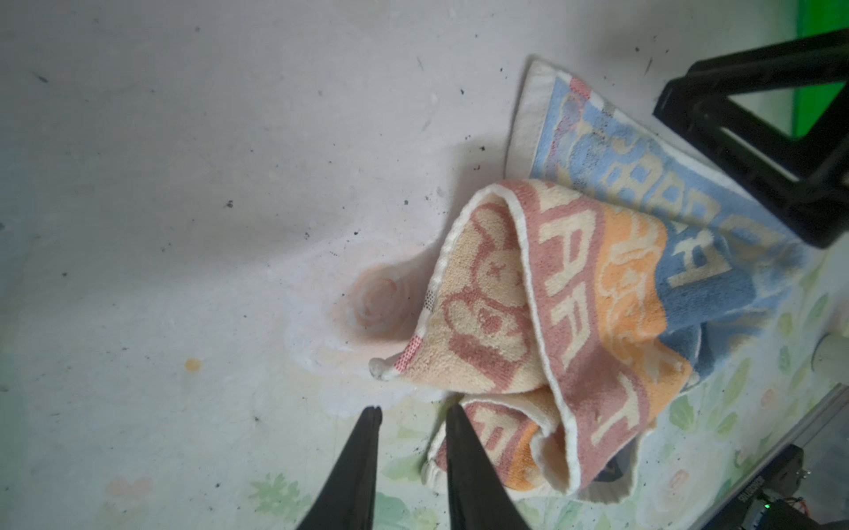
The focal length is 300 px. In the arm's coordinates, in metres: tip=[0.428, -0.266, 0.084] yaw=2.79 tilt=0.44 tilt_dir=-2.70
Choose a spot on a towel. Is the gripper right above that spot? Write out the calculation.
Towel: pixel (602, 284)
Spot straight below the gripper: (369, 337)
Error right in the picture ≈ 0.148 m
Error up in the picture ≈ 0.017 m
Picture right, in the arm's axes = (cos(yaw), sin(yaw)) = (cos(2.79), sin(2.79)) = (-0.939, 0.344)
Picture up, in the arm's axes = (-sin(yaw), cos(yaw)) = (-0.344, -0.939)
Move = error right × picture right + error up × picture up = 0.148 × (-0.939, 0.344) + 0.017 × (-0.344, -0.939) = (-0.145, 0.035) m
Target = tip + move = (0.428, -0.266) + (-0.145, 0.035) = (0.283, -0.231) m
Length of the move = √((-0.145)² + 0.035²) = 0.149 m
Lined up (within 0.02 m)? 0.149 ≥ 0.02, so no
